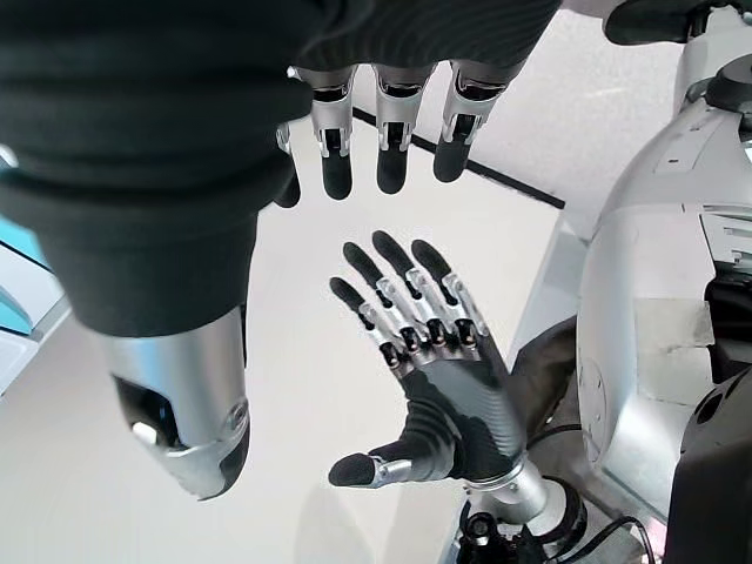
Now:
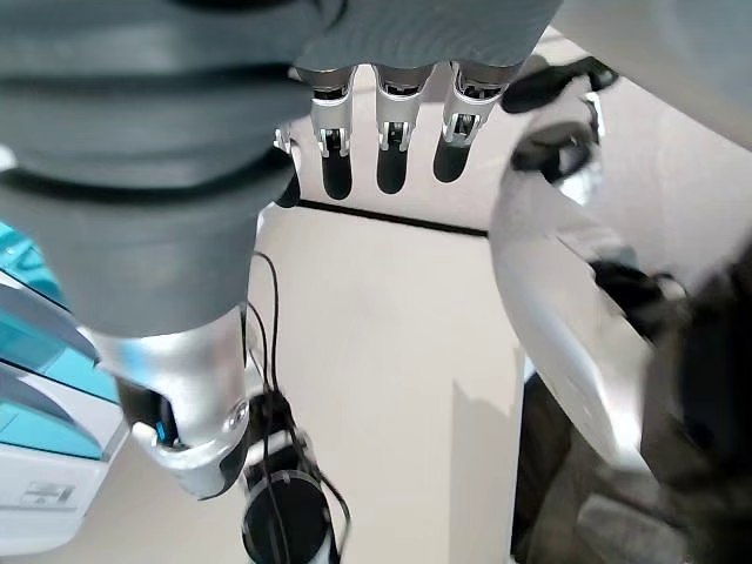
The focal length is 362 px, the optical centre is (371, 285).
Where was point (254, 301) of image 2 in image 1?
hidden
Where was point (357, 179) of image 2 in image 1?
hidden
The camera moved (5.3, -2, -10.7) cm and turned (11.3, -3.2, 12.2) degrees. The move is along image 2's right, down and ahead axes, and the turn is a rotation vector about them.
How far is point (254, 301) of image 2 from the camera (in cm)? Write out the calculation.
Match in image 1: hidden, so can't triangulate
Estimated depth ≈ 99.8 cm
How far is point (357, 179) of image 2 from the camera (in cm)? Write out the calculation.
Match in image 1: hidden, so can't triangulate
Estimated depth ≈ 111.0 cm
